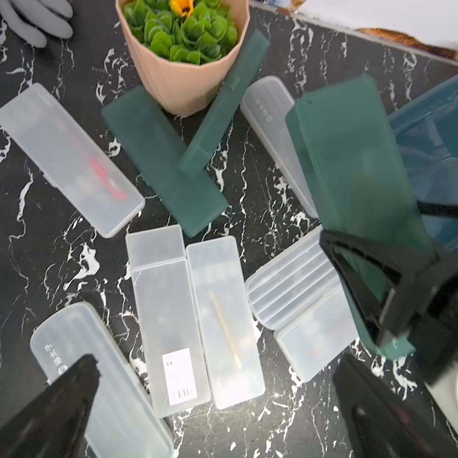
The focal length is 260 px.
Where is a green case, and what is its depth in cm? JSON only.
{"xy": [134, 118], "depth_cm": 33.5}
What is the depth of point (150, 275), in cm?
31.8
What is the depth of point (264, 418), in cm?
34.7
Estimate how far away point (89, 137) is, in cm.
32.9
